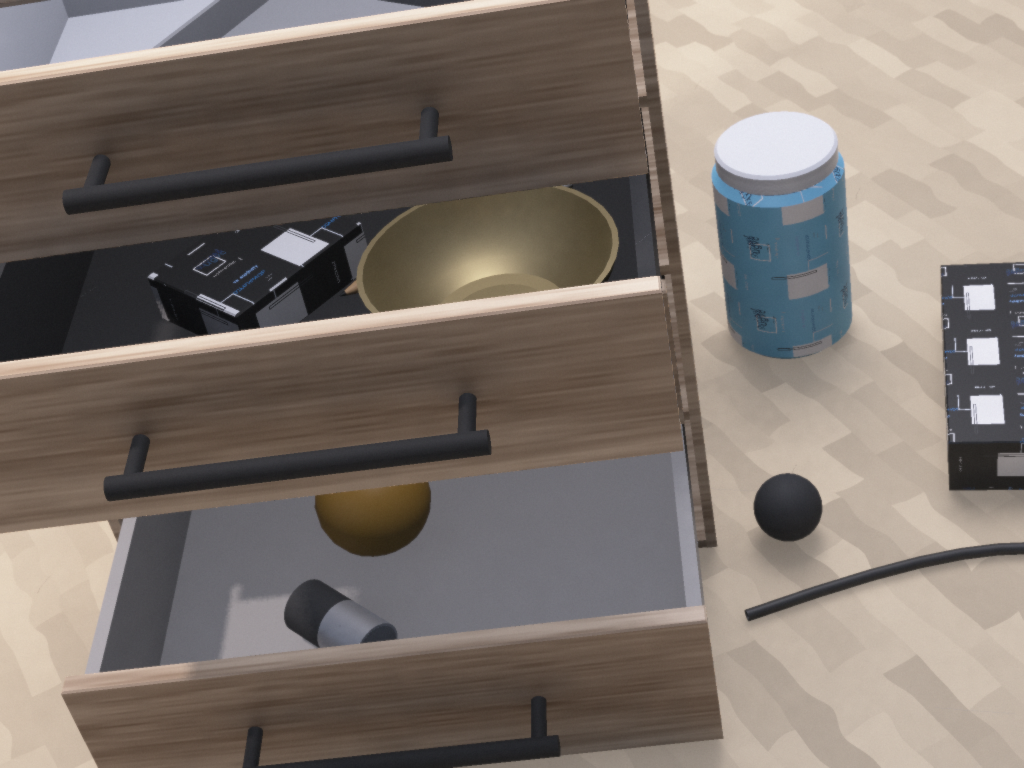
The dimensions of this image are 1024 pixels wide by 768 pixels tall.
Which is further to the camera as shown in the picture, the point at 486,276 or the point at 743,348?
the point at 743,348

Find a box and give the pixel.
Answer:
[258,275]

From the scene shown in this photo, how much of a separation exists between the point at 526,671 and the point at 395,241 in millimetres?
228

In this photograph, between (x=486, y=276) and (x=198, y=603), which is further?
(x=198, y=603)

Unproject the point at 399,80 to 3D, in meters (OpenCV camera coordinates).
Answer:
(-0.049, -0.131, 0.752)

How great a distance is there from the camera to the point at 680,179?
4.374 ft

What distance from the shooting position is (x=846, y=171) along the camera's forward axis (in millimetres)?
1305

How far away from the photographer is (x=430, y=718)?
0.902 meters

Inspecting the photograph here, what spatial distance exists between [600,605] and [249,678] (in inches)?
8.57

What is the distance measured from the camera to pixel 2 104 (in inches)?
29.92

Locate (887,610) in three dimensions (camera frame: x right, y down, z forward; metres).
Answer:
(0.209, 0.126, 0.971)

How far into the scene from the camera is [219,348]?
751mm

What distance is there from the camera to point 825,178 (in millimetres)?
1073

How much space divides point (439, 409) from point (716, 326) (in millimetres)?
454

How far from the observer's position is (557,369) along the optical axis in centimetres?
75.7

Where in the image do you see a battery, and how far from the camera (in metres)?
(333, 617), 0.980 metres

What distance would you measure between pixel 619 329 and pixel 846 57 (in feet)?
2.506

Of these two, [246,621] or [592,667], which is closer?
[592,667]

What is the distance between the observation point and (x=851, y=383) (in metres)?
1.121
